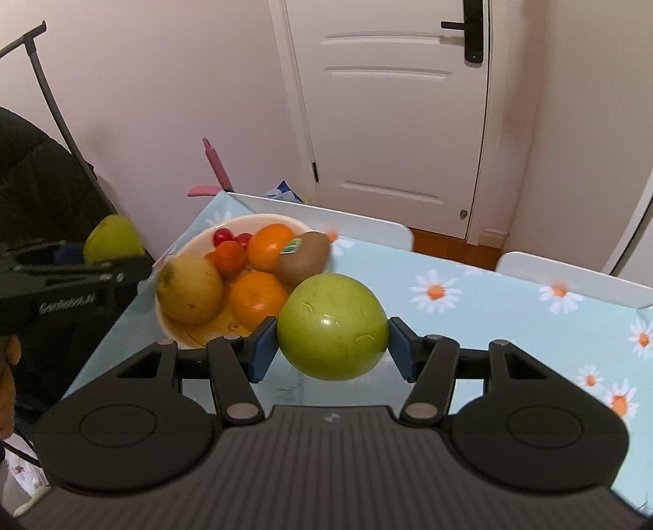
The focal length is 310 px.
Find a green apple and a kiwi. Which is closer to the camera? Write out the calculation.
Green apple: pixel (332, 324), depth ≈ 11.6 cm
Kiwi: pixel (305, 256), depth ≈ 28.0 cm
Compare the depths: 11.6 < 28.0
Closer to the camera: green apple
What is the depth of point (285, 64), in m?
1.097
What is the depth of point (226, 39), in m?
0.815
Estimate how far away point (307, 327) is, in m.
0.118
